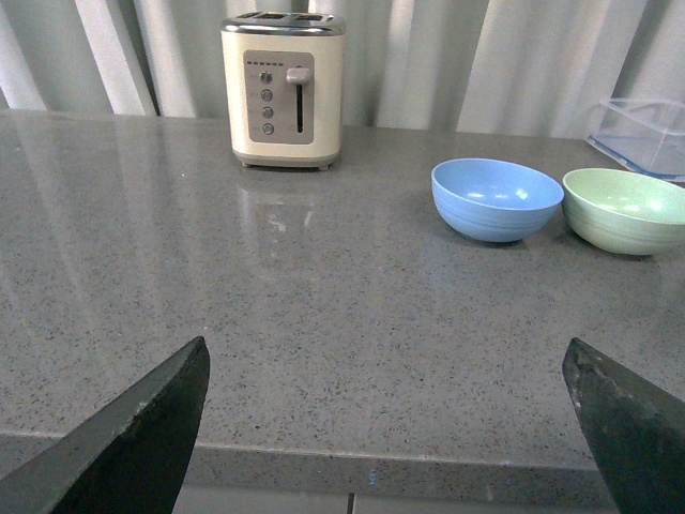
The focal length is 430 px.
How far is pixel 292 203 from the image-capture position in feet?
1.670

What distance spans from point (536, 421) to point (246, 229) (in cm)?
32.2

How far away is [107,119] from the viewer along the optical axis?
808 mm

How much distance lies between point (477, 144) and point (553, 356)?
0.530 meters

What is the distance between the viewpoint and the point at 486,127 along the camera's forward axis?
0.801 m

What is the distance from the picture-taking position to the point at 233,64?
0.509m

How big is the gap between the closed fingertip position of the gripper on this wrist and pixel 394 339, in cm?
21.8

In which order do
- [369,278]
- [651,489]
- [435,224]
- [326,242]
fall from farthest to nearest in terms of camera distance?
[435,224]
[326,242]
[369,278]
[651,489]

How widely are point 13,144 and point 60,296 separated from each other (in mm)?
487

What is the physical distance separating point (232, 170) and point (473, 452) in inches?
19.25

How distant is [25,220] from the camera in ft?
1.504

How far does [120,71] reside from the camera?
0.763 metres

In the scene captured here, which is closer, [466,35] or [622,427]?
[622,427]

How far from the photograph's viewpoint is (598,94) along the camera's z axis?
74.8 cm

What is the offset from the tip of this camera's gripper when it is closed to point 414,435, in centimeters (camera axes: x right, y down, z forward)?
(3.3, 7.8, 14.5)

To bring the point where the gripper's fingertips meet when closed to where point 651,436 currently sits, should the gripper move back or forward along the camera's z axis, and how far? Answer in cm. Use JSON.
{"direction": "back", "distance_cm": 2.6}

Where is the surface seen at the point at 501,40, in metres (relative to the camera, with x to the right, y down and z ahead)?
(0.264, -0.370, 0.702)

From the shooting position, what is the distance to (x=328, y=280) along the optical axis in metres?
0.378

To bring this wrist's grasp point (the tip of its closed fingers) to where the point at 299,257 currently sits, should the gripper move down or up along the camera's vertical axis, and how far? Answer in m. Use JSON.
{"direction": "up", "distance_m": 0.027}

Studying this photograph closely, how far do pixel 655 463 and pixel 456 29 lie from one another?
78.6 centimetres

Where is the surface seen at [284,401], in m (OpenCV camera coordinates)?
(-0.036, 0.085, 0.265)

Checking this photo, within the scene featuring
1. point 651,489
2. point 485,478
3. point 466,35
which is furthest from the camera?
point 466,35

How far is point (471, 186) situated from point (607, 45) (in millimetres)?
446

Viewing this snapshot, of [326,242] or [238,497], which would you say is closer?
[238,497]

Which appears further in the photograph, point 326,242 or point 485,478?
point 326,242

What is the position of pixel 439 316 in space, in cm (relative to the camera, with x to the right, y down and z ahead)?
(7.7, 4.2, 34.0)

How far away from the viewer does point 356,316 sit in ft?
1.104
